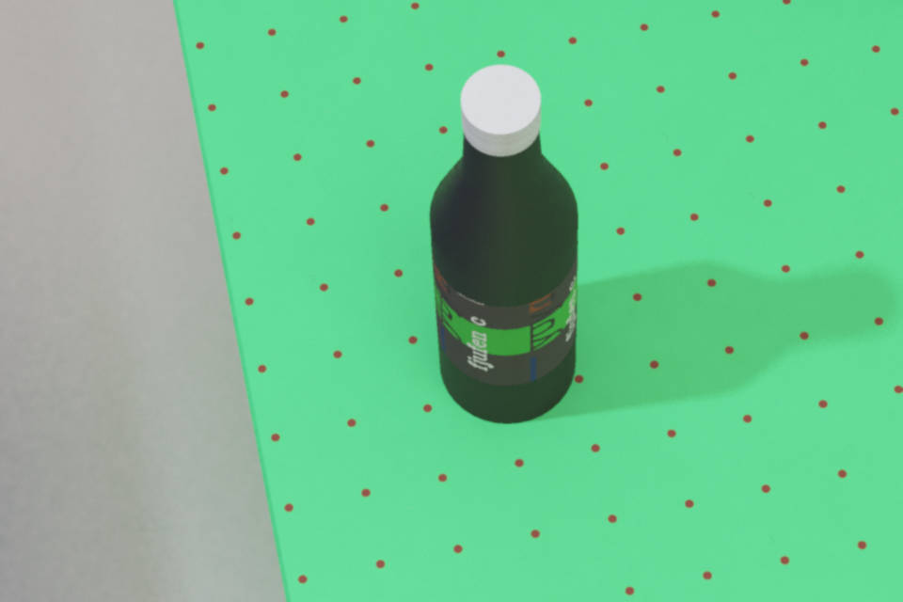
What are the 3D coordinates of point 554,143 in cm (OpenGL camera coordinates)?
(4.7, 7.2, -148.9)

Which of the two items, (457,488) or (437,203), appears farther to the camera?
(457,488)

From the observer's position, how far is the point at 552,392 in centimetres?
141.5

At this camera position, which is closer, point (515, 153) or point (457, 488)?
point (515, 153)

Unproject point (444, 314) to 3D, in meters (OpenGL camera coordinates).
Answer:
(-0.003, -0.006, -1.362)

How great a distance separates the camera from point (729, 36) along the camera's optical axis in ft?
4.959

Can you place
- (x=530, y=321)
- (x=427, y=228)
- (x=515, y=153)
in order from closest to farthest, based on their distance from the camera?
1. (x=515, y=153)
2. (x=530, y=321)
3. (x=427, y=228)

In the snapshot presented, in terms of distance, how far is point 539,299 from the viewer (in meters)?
1.326

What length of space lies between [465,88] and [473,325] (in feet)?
0.468

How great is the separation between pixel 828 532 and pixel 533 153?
24.9 cm

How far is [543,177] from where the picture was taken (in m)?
1.281

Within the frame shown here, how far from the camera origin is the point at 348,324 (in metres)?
1.451

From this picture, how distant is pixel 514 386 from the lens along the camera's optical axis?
139.3cm

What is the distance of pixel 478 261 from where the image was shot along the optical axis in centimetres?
129.9

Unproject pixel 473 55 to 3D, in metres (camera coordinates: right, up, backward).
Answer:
(0.010, 0.113, -1.510)

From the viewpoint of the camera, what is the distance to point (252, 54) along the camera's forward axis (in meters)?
1.514

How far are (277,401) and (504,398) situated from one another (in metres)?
0.104

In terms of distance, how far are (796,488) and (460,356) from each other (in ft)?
0.518

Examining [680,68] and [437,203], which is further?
[680,68]

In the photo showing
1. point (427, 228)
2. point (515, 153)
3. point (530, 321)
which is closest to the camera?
point (515, 153)

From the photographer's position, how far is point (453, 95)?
4.926 ft

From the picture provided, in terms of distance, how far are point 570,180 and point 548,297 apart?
0.160 metres

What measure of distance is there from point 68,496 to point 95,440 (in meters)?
0.042
